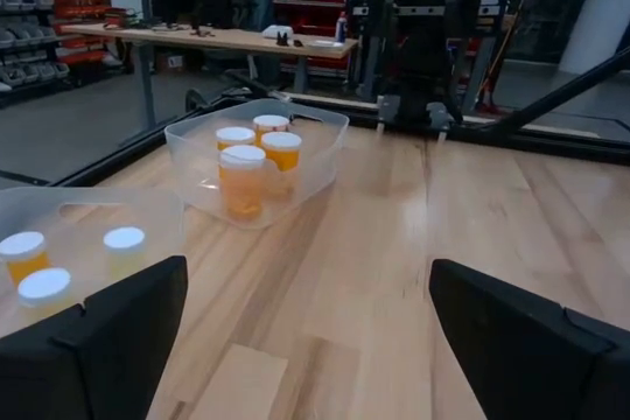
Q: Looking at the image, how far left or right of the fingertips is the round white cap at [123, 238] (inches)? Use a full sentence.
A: The side offset from the fingertips to the round white cap at [123, 238] works out to 4.7 inches left.
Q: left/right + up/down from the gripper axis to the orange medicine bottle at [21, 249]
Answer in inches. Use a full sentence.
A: The alignment correction needed for the orange medicine bottle at [21, 249] in the gripper frame is 7.1 inches left and 1.9 inches down.
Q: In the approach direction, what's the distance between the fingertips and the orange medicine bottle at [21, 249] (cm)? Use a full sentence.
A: The remaining forward travel before the fingers are even with the orange medicine bottle at [21, 249] is 12.2 centimetres.
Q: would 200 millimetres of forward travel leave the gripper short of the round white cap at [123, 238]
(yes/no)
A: no
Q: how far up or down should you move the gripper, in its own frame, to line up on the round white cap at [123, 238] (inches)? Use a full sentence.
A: The up/down move of the end effector in its own frame that lines it up with the round white cap at [123, 238] is 1.9 inches down.
